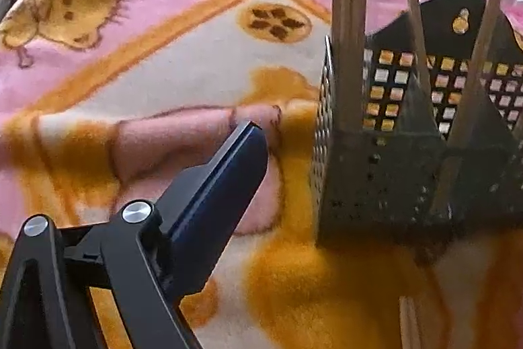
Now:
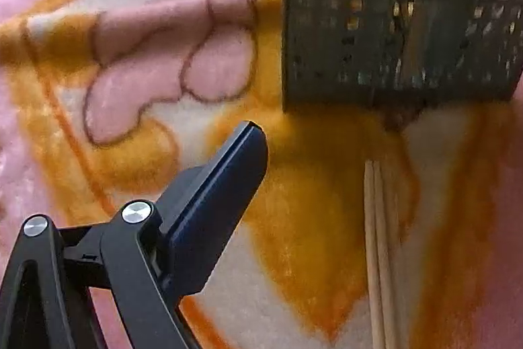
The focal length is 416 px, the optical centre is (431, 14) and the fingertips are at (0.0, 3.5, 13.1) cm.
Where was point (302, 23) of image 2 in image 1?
[341, 174]
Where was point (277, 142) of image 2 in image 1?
[313, 277]
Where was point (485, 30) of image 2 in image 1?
[513, 173]
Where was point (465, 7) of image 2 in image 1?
[501, 160]
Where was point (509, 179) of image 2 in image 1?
out of view
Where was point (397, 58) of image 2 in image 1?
[430, 199]
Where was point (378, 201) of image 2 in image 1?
[413, 334]
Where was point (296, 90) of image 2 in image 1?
[330, 227]
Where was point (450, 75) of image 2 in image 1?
[476, 208]
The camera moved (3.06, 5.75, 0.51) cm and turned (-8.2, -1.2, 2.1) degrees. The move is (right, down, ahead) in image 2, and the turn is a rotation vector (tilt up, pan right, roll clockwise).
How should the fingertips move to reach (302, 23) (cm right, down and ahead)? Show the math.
Match in image 1: (341, 174)
Lens distortion: too large to triangulate
Estimated depth: about 22.9 cm
Right of the camera: about -7.3 cm
Down from the camera: about 0.5 cm
From the fingertips = (right, down, depth) - fingertips = (-7.3, 0.5, 22.9) - (0.0, 3.5, 13.1) = (-7.3, -3.0, 9.8) cm
Between the fingers? no
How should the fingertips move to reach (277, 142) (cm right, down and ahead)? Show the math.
Match in image 1: (313, 277)
Lens distortion: too large to triangulate
Estimated depth: about 23.1 cm
Right of the camera: about -9.3 cm
Down from the camera: about 7.7 cm
From the fingertips = (right, down, depth) - fingertips = (-9.3, 7.7, 23.1) - (0.0, 3.5, 13.1) = (-9.3, 4.2, 10.0) cm
Between the fingers? no
